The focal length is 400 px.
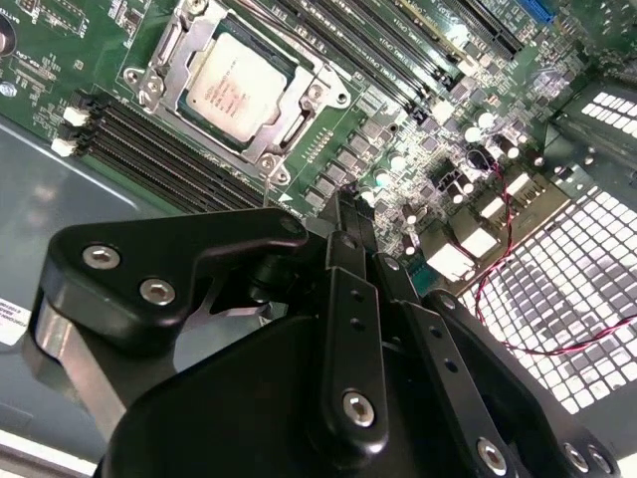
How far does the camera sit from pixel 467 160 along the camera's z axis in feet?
0.723

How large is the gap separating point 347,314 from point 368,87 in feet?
0.491

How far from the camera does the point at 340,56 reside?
0.194 m

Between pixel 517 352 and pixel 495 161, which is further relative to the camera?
pixel 495 161

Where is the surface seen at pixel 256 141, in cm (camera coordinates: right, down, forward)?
(-3.3, -5.1, 21.2)

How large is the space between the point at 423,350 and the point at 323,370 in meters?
0.029

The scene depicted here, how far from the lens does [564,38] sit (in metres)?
0.188

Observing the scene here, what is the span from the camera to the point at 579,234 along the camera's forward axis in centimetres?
18.0

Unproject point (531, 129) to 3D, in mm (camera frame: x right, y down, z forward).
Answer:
(116, -57, 211)

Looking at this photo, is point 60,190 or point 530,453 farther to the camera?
point 60,190

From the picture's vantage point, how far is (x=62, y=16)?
0.190 m

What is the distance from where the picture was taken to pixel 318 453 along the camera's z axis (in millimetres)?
63

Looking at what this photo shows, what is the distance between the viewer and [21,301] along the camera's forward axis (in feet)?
0.509

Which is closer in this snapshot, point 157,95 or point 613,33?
point 613,33

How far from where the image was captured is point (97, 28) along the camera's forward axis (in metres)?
0.192

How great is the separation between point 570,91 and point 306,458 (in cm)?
22.1

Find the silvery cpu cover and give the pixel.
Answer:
(300,121)

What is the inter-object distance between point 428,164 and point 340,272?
0.469 feet
